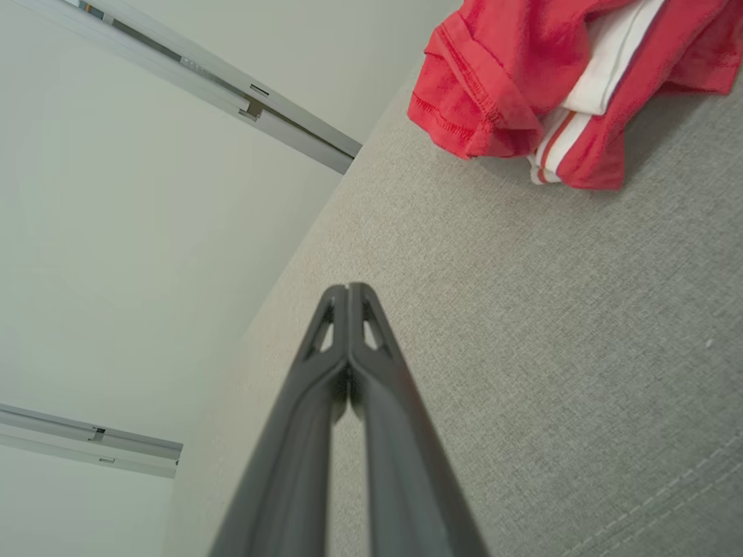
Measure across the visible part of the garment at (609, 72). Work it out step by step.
Actual span ≈ 17.2 cm
Opposite edges: (419, 72), (737, 72)
Apparent span = 737 − 419 = 318 px
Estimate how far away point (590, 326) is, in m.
0.195
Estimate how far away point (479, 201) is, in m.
0.278
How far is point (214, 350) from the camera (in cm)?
111.3
